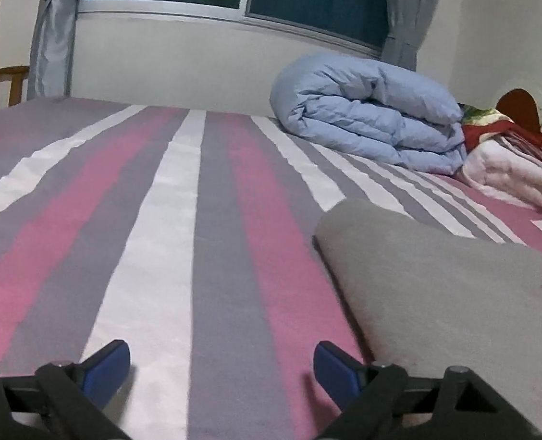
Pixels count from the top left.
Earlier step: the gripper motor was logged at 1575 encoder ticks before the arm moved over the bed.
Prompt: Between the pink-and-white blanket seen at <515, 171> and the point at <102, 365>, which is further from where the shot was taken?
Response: pink-and-white blanket seen at <515, 171>

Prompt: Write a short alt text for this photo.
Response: Gripper over a striped bed with bedding

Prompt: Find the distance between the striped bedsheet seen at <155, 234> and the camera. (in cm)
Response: 29.1

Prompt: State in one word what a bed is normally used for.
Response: Sleeping

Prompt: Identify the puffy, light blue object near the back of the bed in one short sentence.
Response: It is a bundled-up comforter.

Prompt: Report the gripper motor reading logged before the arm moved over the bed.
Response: 1575 encoder ticks

